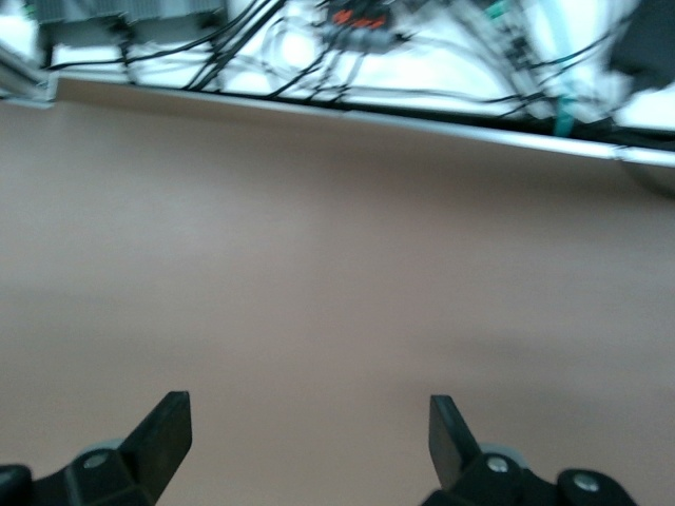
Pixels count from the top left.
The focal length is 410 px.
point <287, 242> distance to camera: 53.5 cm
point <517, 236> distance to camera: 52.7 cm
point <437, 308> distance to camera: 52.6 cm
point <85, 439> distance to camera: 53.3 cm
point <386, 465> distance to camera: 52.1 cm
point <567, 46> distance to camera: 50.4 cm
